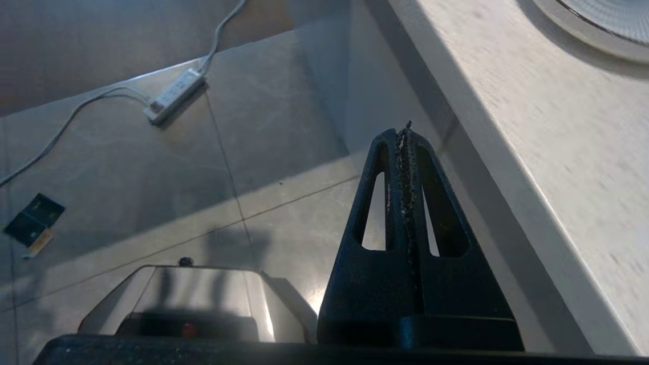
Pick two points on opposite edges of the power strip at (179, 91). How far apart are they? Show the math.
Physical size: about 20.0 cm
Edges: (149, 119), (199, 74)
Size in the image = sqrt((199 - 149)^2 + (119 - 74)^2) = 67 px
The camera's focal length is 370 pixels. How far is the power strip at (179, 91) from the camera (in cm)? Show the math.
Distance from the camera = focal length * physical size / size in the image = 370 * 20.0 / 67 = 110.4 cm
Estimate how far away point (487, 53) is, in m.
0.247
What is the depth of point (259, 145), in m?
1.092
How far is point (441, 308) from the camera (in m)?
0.073
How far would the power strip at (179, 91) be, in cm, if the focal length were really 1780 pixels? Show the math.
Distance from the camera = focal length * physical size / size in the image = 1780 * 20.0 / 67 = 531.3 cm
